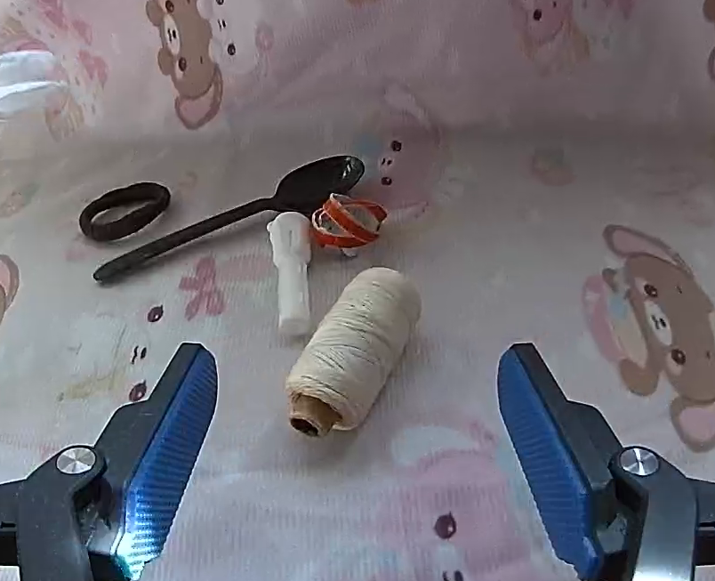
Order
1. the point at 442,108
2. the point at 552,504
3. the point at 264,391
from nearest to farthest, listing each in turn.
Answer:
1. the point at 552,504
2. the point at 264,391
3. the point at 442,108

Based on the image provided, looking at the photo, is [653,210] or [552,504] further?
[653,210]

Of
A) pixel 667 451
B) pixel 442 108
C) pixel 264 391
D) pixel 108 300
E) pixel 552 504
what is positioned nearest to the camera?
pixel 552 504

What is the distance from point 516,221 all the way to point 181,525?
0.527ft

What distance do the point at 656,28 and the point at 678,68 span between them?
0.02 metres

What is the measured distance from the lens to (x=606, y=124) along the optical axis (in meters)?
0.23

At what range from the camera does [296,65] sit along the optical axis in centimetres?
23.4

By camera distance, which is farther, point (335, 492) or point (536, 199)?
point (536, 199)

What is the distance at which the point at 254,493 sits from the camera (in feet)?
0.45

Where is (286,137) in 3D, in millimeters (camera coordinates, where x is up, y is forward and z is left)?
(74, 257, 35)

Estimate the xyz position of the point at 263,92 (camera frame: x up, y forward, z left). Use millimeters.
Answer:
(94, 245, 45)

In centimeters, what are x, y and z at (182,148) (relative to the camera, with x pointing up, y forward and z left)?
(7.1, 26.2, 9.0)

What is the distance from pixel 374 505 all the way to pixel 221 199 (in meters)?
0.15

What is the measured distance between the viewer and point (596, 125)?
23.3 centimetres

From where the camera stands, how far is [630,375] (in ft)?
0.50

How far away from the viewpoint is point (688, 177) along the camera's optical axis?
22.0 cm

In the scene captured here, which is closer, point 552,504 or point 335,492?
point 552,504

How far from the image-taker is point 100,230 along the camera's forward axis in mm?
213

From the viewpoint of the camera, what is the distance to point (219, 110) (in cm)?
25.5

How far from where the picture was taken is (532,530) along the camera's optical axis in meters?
0.12

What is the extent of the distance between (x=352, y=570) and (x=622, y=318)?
11.7cm

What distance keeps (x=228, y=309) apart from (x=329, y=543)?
3.55 inches
